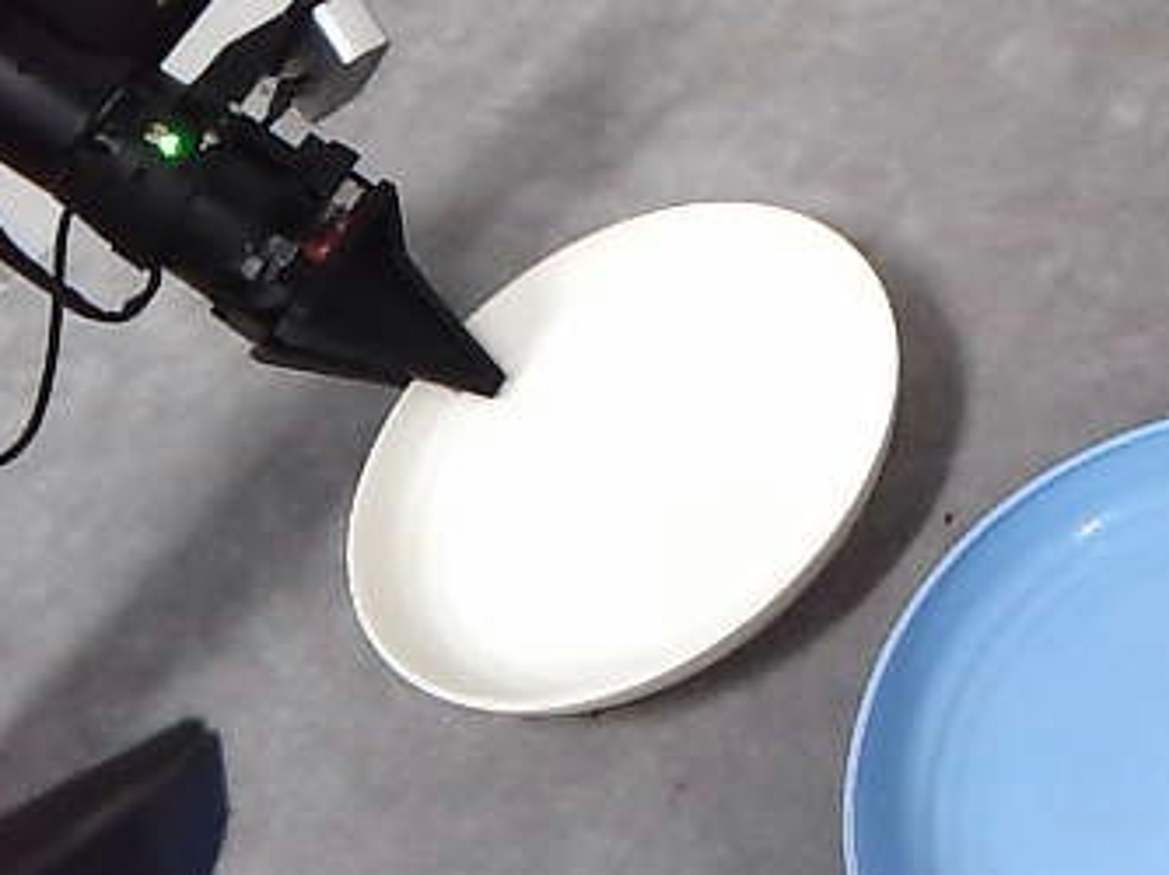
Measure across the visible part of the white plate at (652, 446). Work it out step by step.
Physical size ≈ 19.4 cm
Opposite edges: (410, 680), (848, 242)
Size in the image = √((848 − 410)² + (680 − 242)²) = 619 px
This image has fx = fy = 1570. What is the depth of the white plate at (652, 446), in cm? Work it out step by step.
Depth = focal length × physical size / size in the image = 1570 × 19.4 / 619 = 49.2 cm
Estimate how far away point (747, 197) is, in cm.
59.5
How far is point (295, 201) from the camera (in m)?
0.511
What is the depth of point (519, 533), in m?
0.523
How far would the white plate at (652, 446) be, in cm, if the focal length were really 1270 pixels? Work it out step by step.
Depth = focal length × physical size / size in the image = 1270 × 19.4 / 619 = 39.8 cm
